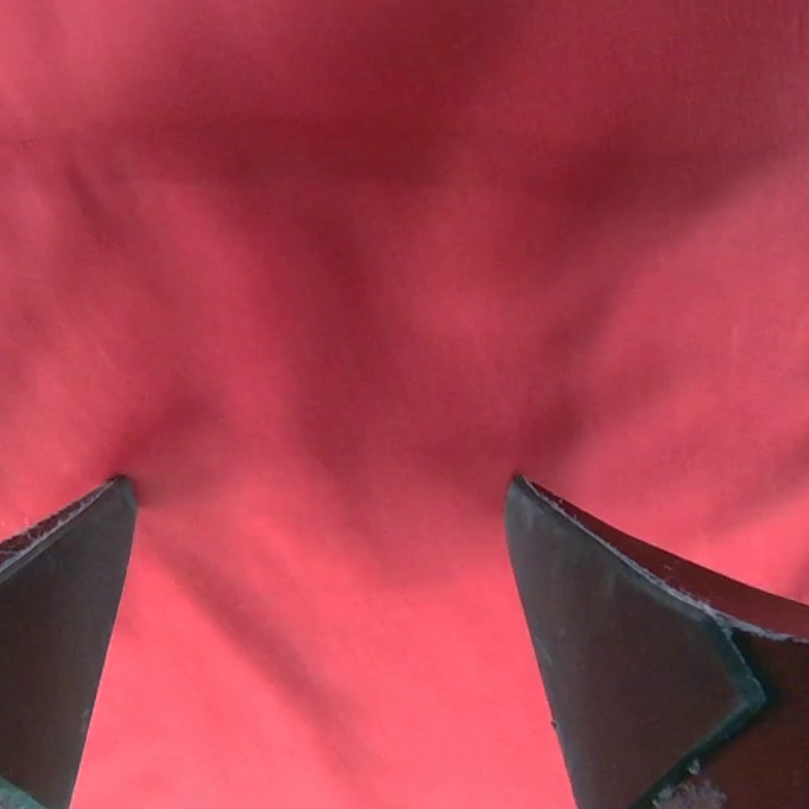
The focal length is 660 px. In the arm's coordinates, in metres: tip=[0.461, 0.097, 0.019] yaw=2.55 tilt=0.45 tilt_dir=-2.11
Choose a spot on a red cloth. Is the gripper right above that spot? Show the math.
Red cloth: pixel (322, 265)
Spot straight below the gripper: (317, 488)
Gap right in the picture ≈ 0.001 m
Gap up in the picture ≈ 0.052 m
Picture right, in the arm's axes = (cos(yaw), sin(yaw)) = (cos(2.55), sin(2.55)) = (-0.830, 0.558)
Picture up, in the arm's axes = (-sin(yaw), cos(yaw)) = (-0.558, -0.830)
Move = gap right × picture right + gap up × picture up = 0.001 × (-0.830, 0.558) + 0.052 × (-0.558, -0.830) = (-0.030, -0.043) m
New position = tip + move = (0.461, 0.097) + (-0.030, -0.043) = (0.431, 0.054) m
Distance to move = √((-0.030)² + (-0.043)²) = 0.052 m
Lined up (within 0.02 m)? 0.052 ≥ 0.02, so no
